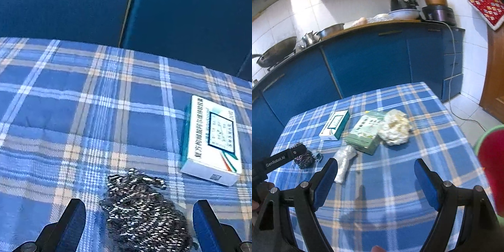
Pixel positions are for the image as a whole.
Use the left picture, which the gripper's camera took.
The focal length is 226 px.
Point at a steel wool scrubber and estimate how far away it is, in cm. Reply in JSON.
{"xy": [146, 220], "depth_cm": 11.1}
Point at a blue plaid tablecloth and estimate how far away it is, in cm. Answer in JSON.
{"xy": [18, 133], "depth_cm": 16.8}
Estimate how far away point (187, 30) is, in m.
0.499
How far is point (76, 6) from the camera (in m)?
0.353
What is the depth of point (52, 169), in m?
0.157
